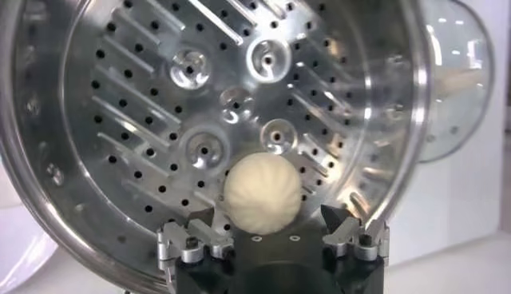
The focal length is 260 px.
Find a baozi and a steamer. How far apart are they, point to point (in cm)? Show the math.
Baozi: pixel (261, 194), depth ≈ 22.0 cm
Steamer: pixel (144, 96), depth ≈ 22.4 cm
Difference across the image ≈ 13.0 cm
Depth difference = 22.4 - 22.0 = 0.4 cm
Total distance = sqrt(difference across the image^2 + depth difference^2) = sqrt(13.0^2 + 0.4^2) = 13.0 cm
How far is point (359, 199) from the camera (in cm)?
24.9
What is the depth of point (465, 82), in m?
0.40
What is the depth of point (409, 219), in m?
0.51
